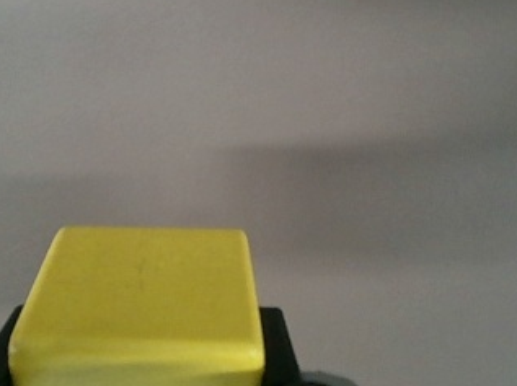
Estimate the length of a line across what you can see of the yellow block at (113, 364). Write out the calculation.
True size ≈ 5.0 cm
Edge pixels: (8, 364), (265, 364)
Size in pixels = 265 - 8 = 257 px
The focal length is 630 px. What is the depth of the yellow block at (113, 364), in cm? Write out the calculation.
Distance = focal length * true size / size in pixels = 630 * 5.0 / 257 = 12.3 cm
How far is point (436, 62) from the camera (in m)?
0.231
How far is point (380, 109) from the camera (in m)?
0.238
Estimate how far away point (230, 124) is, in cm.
24.5
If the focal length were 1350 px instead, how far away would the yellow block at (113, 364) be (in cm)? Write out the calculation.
Distance = focal length * true size / size in pixels = 1350 * 5.0 / 257 = 26.3 cm
